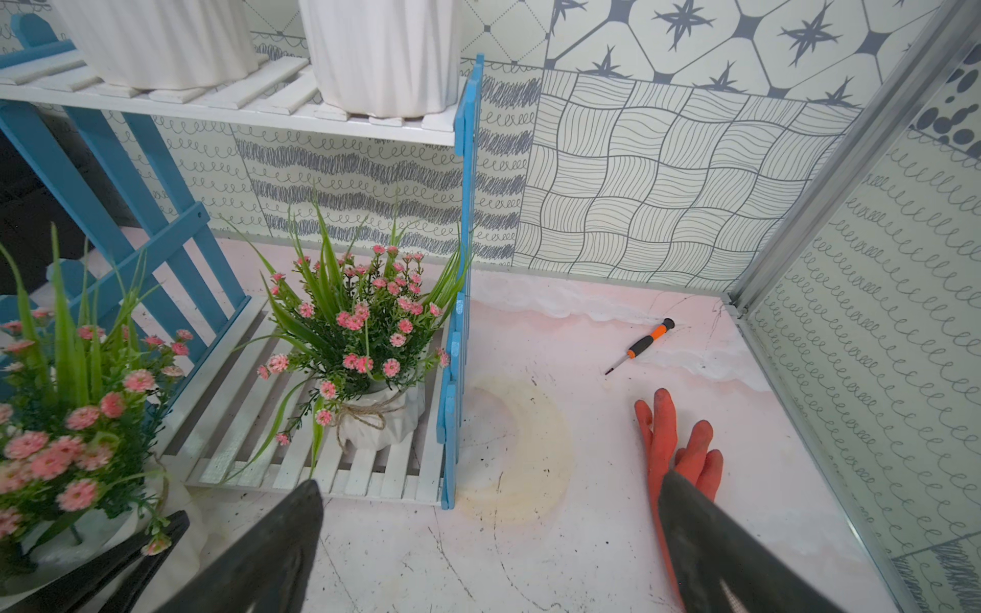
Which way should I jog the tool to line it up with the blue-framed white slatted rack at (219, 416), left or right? left
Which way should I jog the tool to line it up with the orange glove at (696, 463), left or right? right
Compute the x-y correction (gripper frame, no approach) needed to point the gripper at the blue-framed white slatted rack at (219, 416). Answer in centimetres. left by 26.1 centimetres; down by 15.5 centimetres
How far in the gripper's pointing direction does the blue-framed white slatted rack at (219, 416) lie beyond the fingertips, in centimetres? 18.8 centimetres
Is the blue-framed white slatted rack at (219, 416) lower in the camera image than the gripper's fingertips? no
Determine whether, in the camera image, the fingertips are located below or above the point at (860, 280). below
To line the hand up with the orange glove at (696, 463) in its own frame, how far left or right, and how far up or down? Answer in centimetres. right by 20.1 centimetres; down by 18.9 centimetres
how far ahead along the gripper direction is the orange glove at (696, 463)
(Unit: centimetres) 16.9 centimetres
